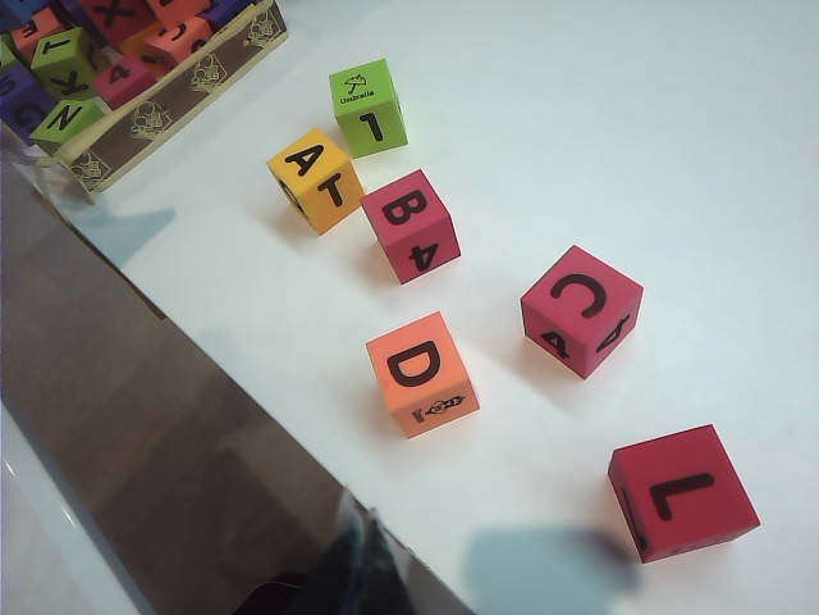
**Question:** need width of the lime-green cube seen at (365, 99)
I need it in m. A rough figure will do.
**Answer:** 0.05

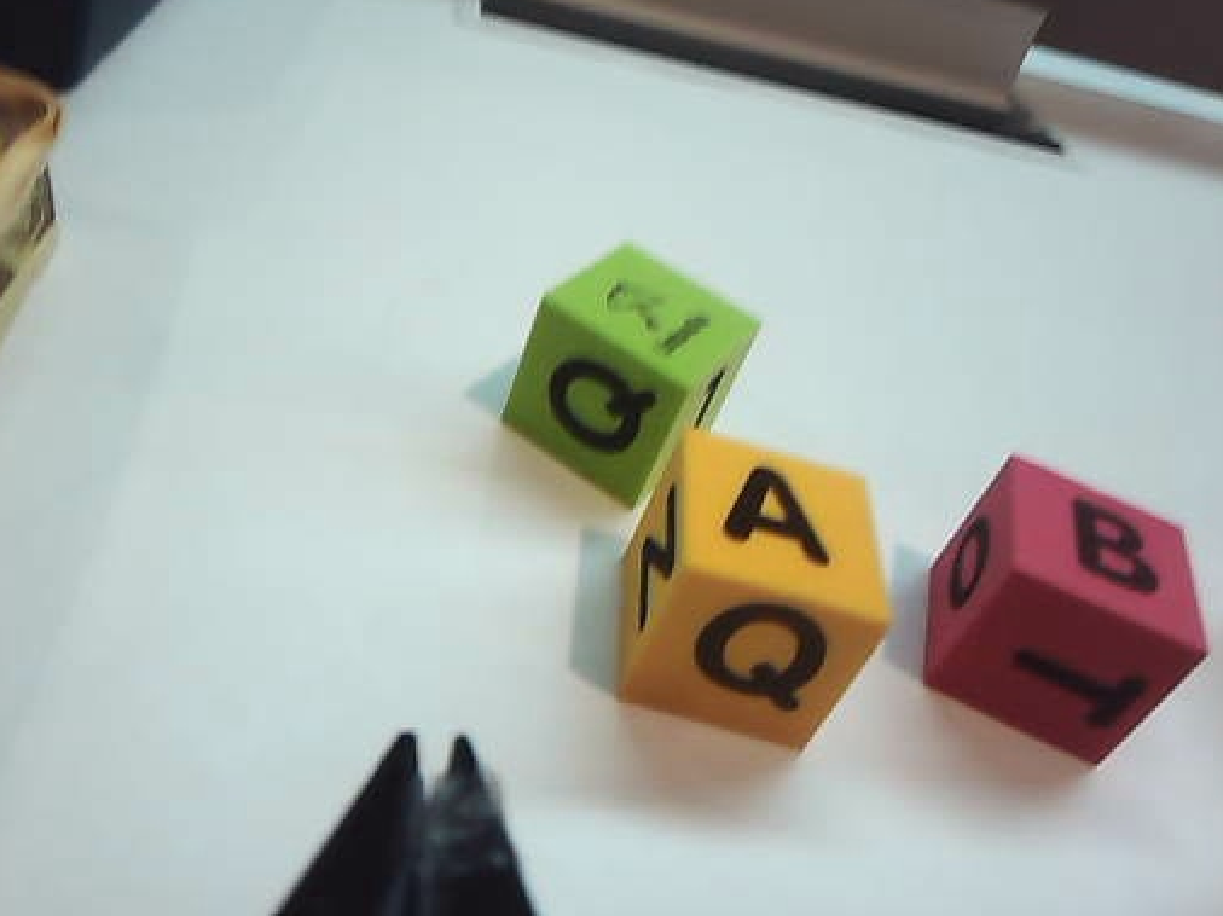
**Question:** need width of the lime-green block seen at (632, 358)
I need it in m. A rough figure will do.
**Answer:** 0.06

